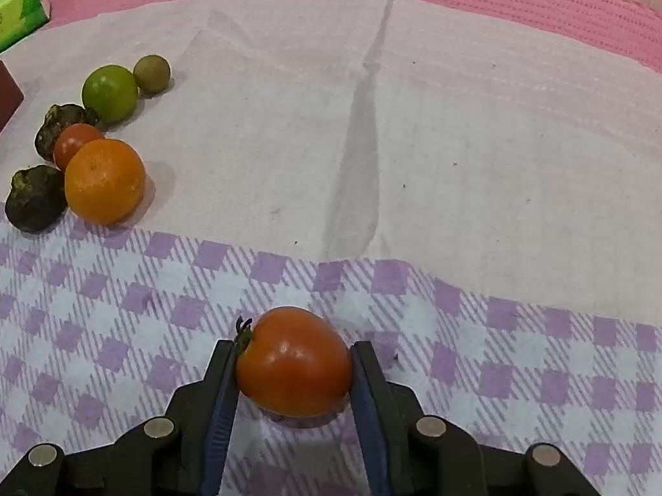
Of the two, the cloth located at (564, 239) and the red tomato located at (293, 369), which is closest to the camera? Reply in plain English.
When the cloth located at (564, 239) and the red tomato located at (293, 369) are compared by distance to the camera, the closer is the red tomato.

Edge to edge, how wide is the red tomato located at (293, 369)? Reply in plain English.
A gripper closing on the red tomato located at (293, 369) needs an opening of about 1.2 inches.

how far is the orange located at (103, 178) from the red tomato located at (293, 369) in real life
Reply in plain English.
The Euclidean distance from the red tomato located at (293, 369) to the orange located at (103, 178) measures 4.7 inches.

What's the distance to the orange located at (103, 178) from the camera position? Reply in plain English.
Along the camera's viewing axis, the orange located at (103, 178) is 6.2 inches out.

